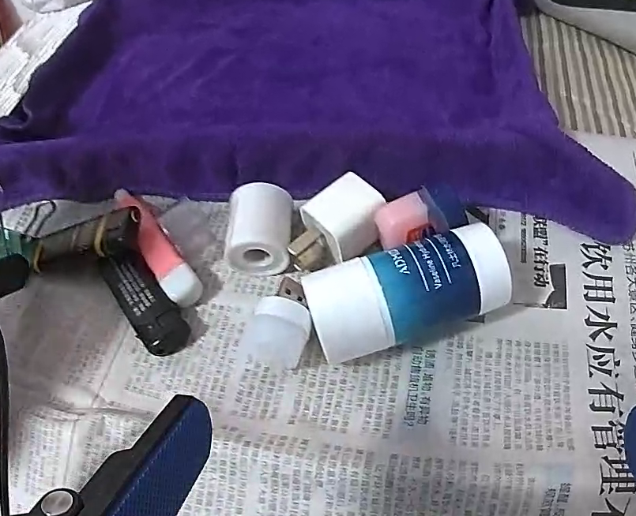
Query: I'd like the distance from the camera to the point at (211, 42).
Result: approximately 33.2cm
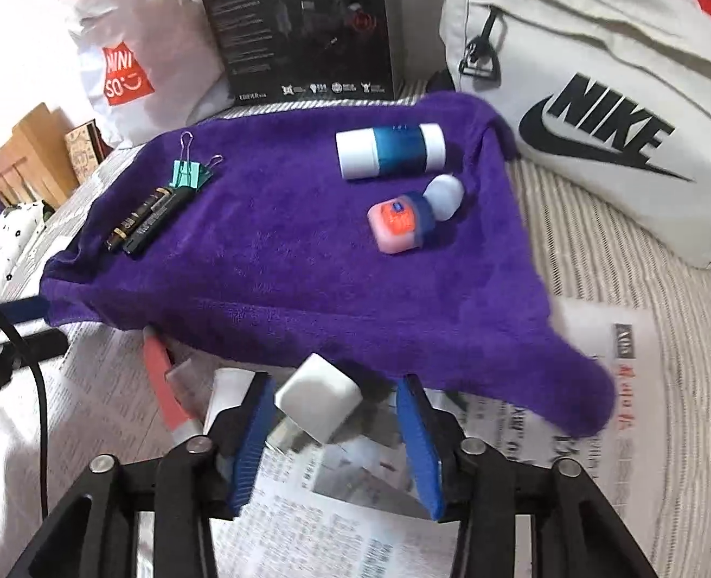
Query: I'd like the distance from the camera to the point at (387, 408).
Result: approximately 14.8cm
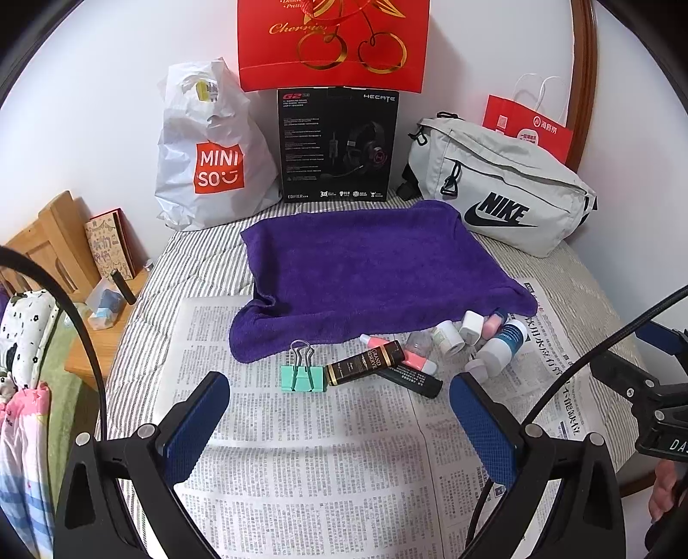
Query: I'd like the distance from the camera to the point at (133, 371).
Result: approximately 24.3cm
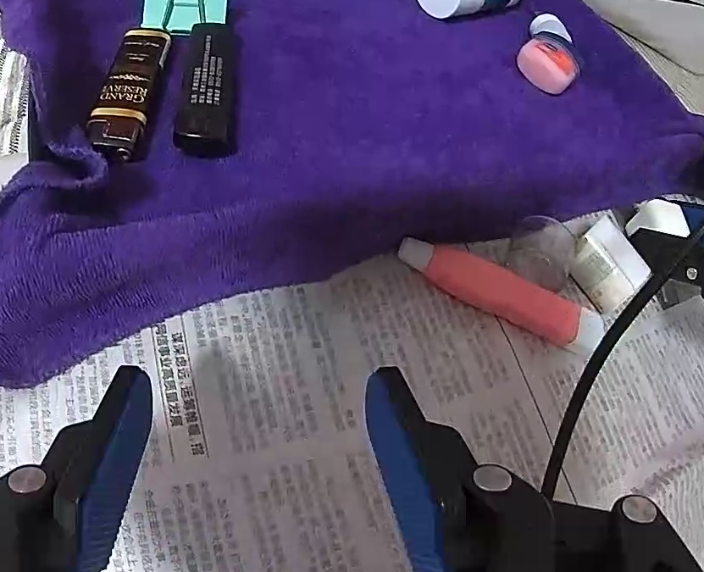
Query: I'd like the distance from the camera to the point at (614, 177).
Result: approximately 21.3cm
